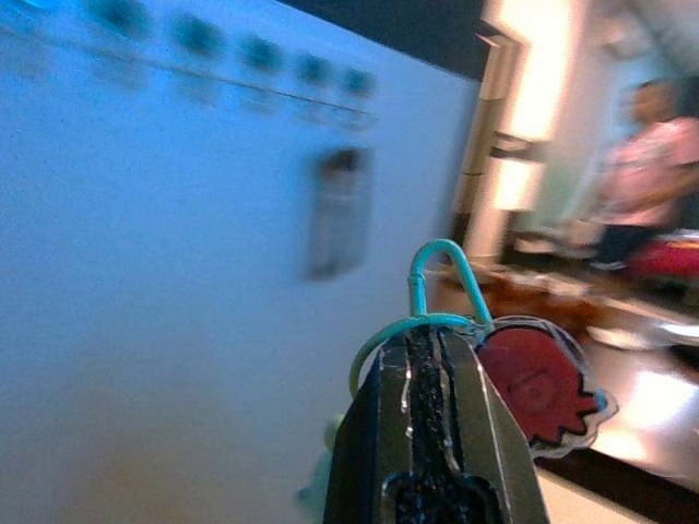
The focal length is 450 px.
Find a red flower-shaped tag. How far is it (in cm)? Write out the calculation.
Position in the image: (535, 384)
Edge pixels: (511, 315), (584, 447)
Size in pixels = √((584 - 511)² + (447 - 315)²) = 151 px
Physical size ≈ 3.5 cm
Depth = focal length · physical size / size in pixels = 450 · 3.5 / 151 = 10.4 cm
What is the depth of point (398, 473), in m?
0.067
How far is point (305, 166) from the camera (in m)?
0.353
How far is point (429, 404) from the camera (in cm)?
7.7
